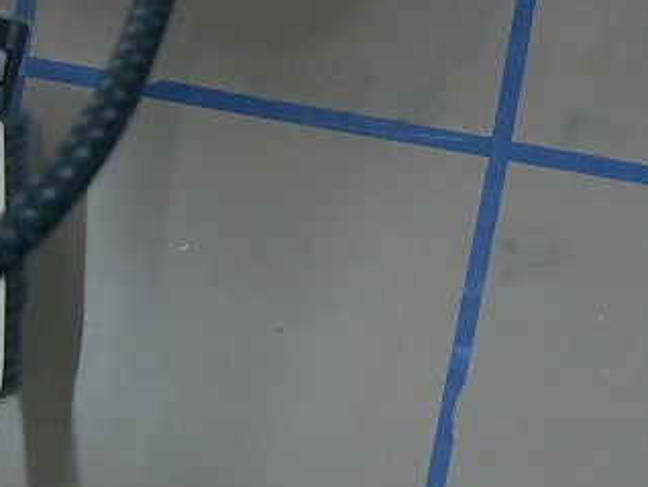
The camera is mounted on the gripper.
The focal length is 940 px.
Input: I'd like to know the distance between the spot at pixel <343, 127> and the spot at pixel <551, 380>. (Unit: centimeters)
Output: 16.5 cm
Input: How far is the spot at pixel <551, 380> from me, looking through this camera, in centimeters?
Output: 47.5 cm
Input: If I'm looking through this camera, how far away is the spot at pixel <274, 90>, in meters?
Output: 0.467 m
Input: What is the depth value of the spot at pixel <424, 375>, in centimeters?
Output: 47.8 cm
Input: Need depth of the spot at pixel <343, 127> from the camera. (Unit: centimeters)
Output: 46.8 cm
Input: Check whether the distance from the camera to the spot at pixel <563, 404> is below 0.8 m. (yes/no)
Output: yes
